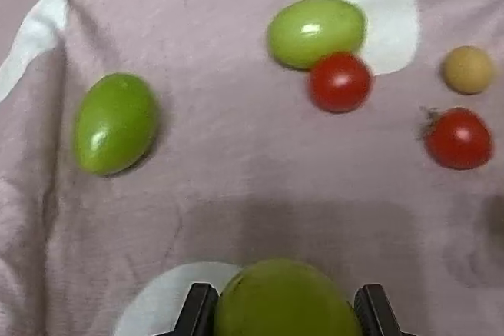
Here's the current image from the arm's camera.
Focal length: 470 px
Q1. After mirroring the image left-to-right, would the red tomato at (341, 79) sit to the left or right of the small tan fruit at (469, 71)? Answer in JSON.
A1. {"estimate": "right"}

Q2. Using pixel coordinates with the origin at the top-left corner, does the small tan fruit at (469, 71) have a smaller x value than the red tomato at (341, 79)? Answer in JSON.
A2. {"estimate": "no"}

